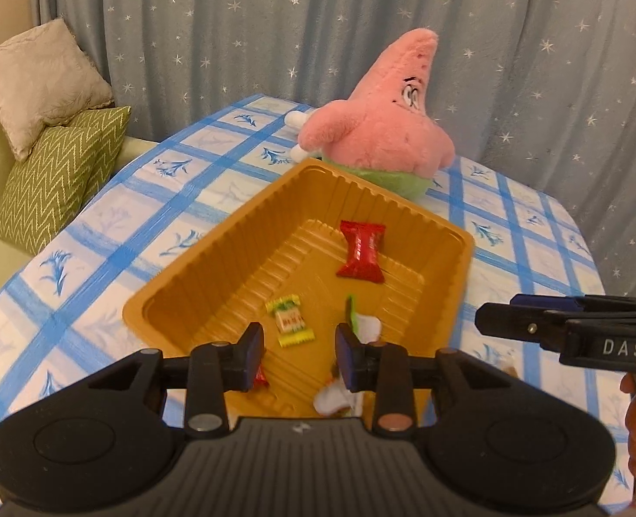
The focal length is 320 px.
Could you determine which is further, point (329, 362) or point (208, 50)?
point (208, 50)

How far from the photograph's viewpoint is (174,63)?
0.71 meters

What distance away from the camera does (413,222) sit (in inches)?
13.34

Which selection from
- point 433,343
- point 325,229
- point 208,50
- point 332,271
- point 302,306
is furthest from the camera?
point 208,50

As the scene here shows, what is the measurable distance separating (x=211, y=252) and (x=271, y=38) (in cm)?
62.6

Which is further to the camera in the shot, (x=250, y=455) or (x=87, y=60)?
(x=87, y=60)

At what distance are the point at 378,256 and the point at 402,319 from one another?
0.278 ft

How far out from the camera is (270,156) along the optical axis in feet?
1.60

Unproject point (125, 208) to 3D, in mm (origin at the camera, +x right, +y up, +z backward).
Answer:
(-245, 64, -357)

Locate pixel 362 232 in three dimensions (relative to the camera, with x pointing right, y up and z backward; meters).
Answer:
(0.047, 0.028, -0.340)

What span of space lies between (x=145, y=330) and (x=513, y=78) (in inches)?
30.96

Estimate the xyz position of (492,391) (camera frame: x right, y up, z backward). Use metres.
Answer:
(0.043, -0.033, -0.067)

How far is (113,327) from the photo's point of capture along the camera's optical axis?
0.820 ft

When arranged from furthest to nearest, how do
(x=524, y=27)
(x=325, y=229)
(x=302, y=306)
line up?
(x=524, y=27) → (x=325, y=229) → (x=302, y=306)

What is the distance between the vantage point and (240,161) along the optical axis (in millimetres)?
464

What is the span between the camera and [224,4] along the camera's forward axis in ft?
1.91

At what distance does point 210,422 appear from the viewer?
0.06 m

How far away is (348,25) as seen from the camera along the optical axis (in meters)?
0.56

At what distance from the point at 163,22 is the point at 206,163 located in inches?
24.21

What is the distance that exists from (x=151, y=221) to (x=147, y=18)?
0.80 meters

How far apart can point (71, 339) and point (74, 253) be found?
0.381ft

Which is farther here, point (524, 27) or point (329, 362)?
point (524, 27)

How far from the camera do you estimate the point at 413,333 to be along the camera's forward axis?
0.28 m
